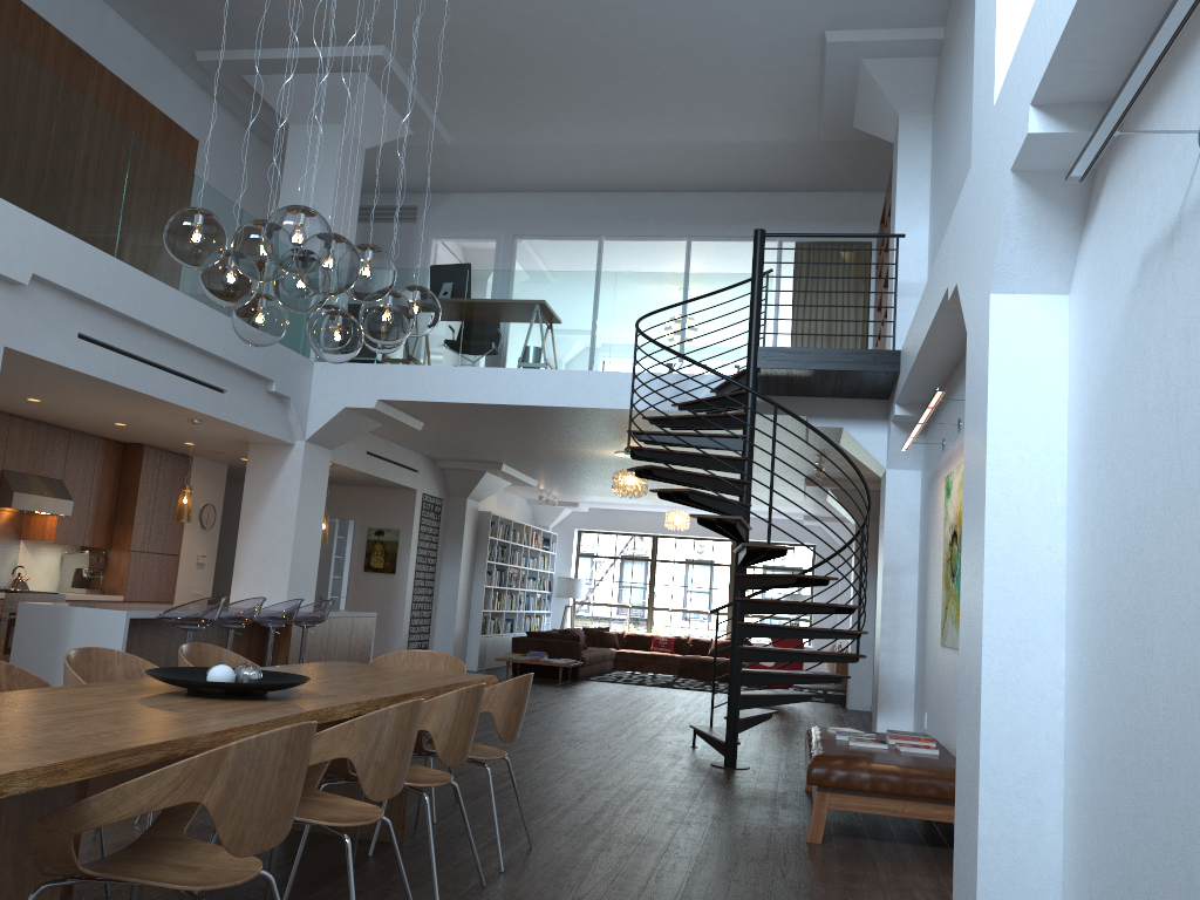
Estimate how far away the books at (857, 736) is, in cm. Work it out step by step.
Endpoints: (835, 735), (876, 735)
Actual span ≈ 26.0 cm
Span in the image = 876 − 835 = 41 px
Focal length ≈ 1040 px
Depth = focal length × actual span / span in the image = 1040 × 26.0 / 41 = 659.5 cm
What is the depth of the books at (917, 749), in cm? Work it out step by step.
Endpoints: (896, 748), (938, 749)
Actual span ≈ 25.2 cm
Span in the image = √((938 − 896)² + (749 − 748)²) = 42 px
Depth = focal length × actual span / span in the image = 1040 × 25.2 / 42 = 624.0 cm
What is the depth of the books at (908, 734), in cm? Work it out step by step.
Endpoints: (886, 736), (931, 736)
Actual span ≈ 29.4 cm
Span in the image = 931 − 886 = 45 px
Depth = focal length × actual span / span in the image = 1040 × 29.4 / 45 = 679.5 cm
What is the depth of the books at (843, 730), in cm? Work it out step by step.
Endpoints: (827, 731), (865, 733)
Actual span ≈ 25.0 cm
Span in the image = √((865 − 827)² + (733 − 731)²) = 38 px
Depth = focal length × actual span / span in the image = 1040 × 25.0 / 38 = 684.2 cm
